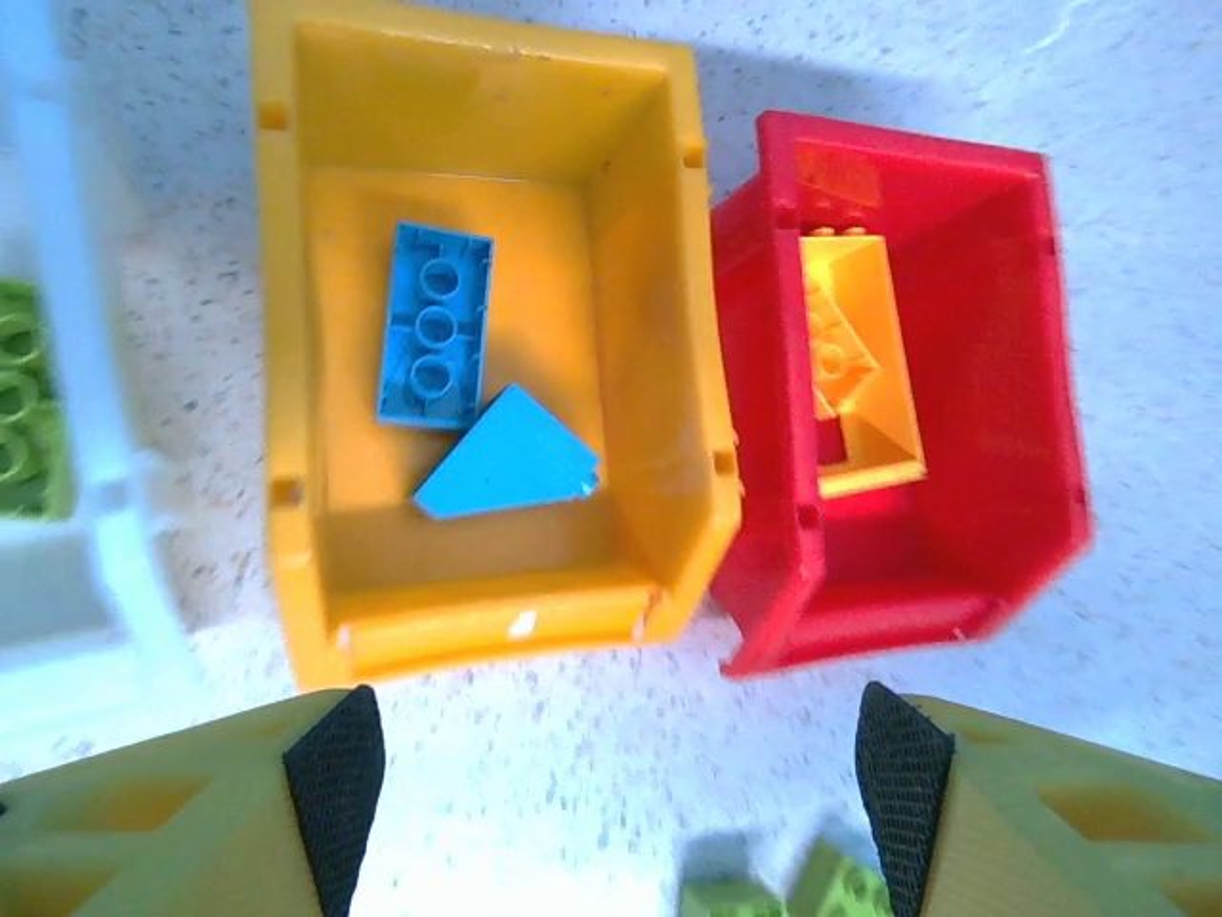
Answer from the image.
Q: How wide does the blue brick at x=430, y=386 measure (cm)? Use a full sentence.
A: Edge to edge, the blue brick at x=430, y=386 spans 3.0cm.
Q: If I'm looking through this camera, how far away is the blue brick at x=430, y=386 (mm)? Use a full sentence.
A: The blue brick at x=430, y=386 is at a depth of 235mm.
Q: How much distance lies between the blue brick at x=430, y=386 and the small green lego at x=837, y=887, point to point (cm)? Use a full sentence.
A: The distance separating the blue brick at x=430, y=386 and the small green lego at x=837, y=887 is roughly 23.5cm.
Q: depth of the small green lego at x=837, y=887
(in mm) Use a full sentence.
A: In camera coordinates, the small green lego at x=837, y=887 has a depth of 275mm.
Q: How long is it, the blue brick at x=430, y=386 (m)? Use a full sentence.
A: In real life, the blue brick at x=430, y=386 is about 0.063m long.
